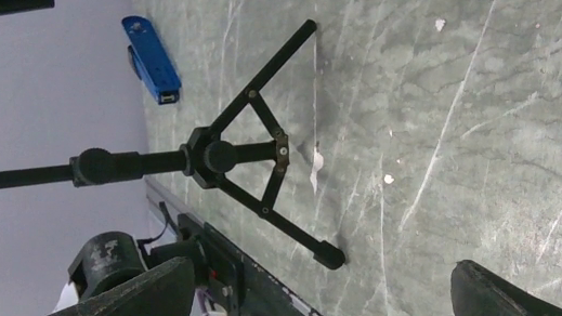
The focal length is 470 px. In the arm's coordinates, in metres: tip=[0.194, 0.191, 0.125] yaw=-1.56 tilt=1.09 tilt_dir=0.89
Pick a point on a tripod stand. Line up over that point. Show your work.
Tripod stand: pixel (206, 158)
Where the gripper would land: (540, 211)
Error right in the image ≈ -0.188 m
Error up in the image ≈ 0.006 m
Image right, in the arm's axes = (cos(yaw), sin(yaw)) = (cos(-1.56), sin(-1.56)) = (0.011, -1.000)
Image up, in the arm's axes = (-sin(yaw), cos(yaw)) = (1.000, 0.011)
Move = error right × image right + error up × image up = -0.188 × (0.011, -1.000) + 0.006 × (1.000, 0.011) = (0.004, 0.188) m
New position = tip + move = (0.194, 0.191) + (0.004, 0.188) = (0.198, 0.379) m
Distance to move = √(0.004² + 0.188²) = 0.188 m
Lined up already (within 0.02 m)? 0.188 ≥ 0.02, so no
